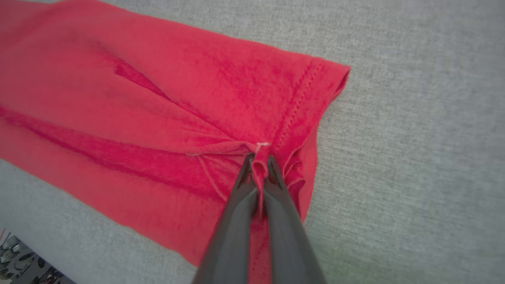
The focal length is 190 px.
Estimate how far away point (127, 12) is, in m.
0.138
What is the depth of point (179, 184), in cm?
11.8
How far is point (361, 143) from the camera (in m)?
0.098
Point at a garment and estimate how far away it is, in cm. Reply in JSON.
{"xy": [139, 158], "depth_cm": 12.5}
